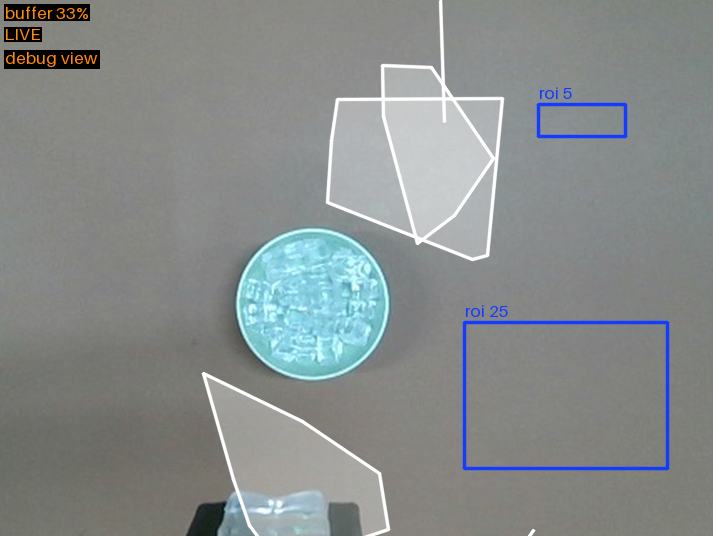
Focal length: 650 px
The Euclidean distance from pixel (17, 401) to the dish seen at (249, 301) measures 25.6 centimeters.
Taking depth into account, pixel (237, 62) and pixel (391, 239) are 21.7 centimeters apart.
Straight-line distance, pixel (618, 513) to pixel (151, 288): 51.4 centimeters.
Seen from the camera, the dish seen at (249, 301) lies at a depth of 56.7 centimeters.
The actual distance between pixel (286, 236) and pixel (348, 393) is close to 16.9 centimeters.
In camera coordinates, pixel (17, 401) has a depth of 60.0 centimeters.
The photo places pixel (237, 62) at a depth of 60.2 centimeters.
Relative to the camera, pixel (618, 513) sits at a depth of 64.9 centimeters.
